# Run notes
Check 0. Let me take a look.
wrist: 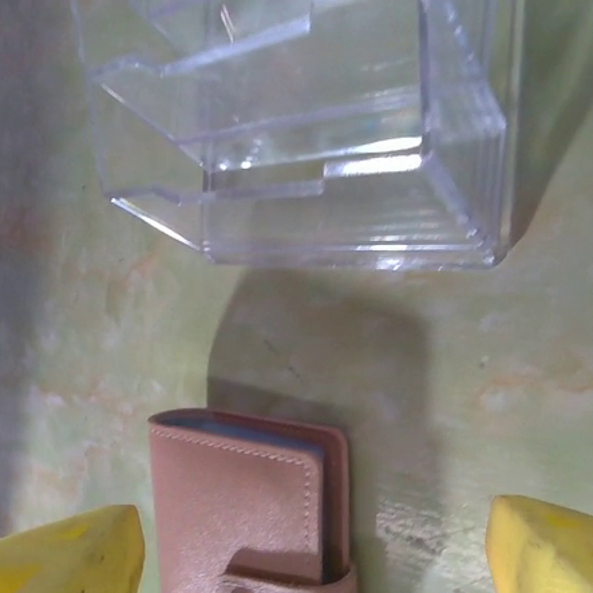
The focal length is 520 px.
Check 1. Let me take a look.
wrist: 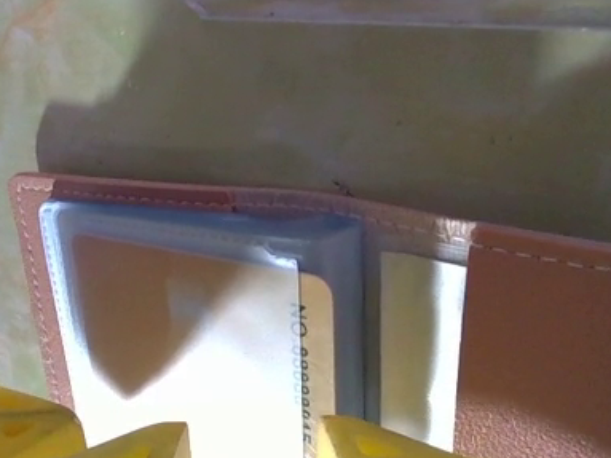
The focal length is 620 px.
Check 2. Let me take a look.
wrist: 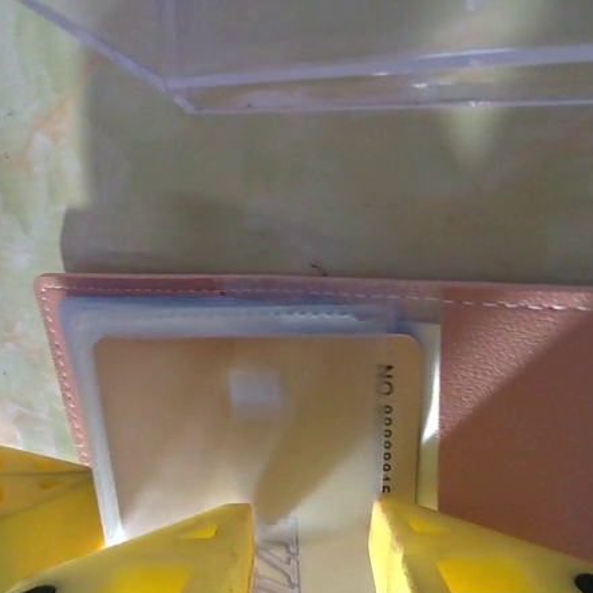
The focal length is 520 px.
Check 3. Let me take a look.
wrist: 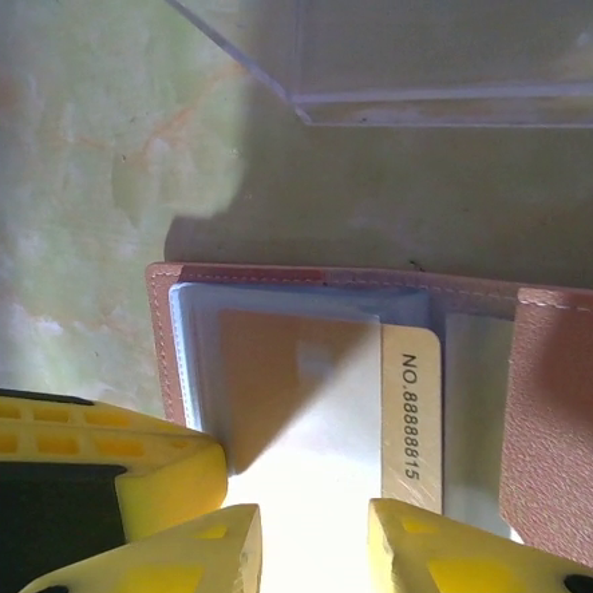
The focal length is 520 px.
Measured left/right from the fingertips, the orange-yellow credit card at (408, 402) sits 0.7 inches to the right.
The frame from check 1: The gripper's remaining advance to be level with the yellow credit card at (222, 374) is 0.6 inches.
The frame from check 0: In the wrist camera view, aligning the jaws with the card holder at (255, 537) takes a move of 0.7 inches to the left and 2.1 inches down.
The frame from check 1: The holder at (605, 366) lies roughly 2.0 inches from the fingertips.
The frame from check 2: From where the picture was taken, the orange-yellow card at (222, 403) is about 3.9 inches away.
